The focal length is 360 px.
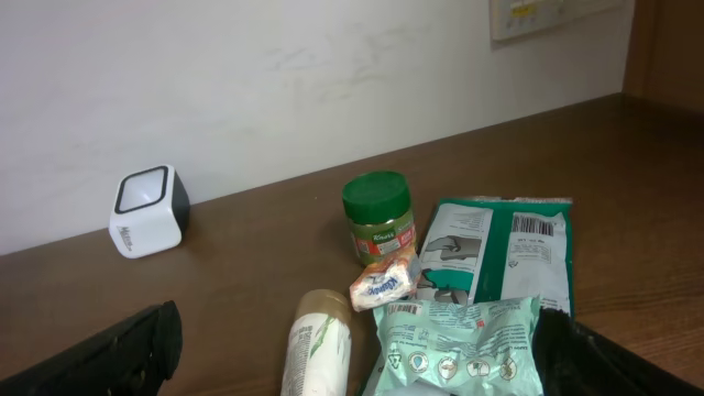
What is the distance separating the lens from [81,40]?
0.497 m

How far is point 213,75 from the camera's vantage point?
0.537m

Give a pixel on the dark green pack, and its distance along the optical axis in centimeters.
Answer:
(532,223), 35.7 centimeters

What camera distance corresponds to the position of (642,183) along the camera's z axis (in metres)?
0.400

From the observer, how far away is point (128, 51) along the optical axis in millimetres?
509

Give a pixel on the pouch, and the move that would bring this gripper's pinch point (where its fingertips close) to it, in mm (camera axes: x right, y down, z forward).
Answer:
[462,347], offset (74, 63, 136)

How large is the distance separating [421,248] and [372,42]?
0.339 metres

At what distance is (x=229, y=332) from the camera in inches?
13.51

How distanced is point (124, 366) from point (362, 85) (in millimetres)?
542

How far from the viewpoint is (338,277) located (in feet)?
1.240

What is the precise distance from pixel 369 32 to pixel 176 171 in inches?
15.18

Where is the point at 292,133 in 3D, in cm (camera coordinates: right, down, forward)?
(-9.4, -10.5, 59.4)

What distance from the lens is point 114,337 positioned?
75 millimetres

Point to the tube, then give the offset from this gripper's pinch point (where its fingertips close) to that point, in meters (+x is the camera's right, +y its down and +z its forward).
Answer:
(319, 341), offset (-0.020, 0.067, 0.155)

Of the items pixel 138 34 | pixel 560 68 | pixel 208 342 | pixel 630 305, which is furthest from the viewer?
pixel 560 68

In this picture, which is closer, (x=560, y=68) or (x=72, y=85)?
(x=72, y=85)

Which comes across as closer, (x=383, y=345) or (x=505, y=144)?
(x=383, y=345)

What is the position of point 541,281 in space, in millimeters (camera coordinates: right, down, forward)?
(159, 70, 293)

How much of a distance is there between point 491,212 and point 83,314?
1.616 ft

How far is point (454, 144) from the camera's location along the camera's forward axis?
598 millimetres
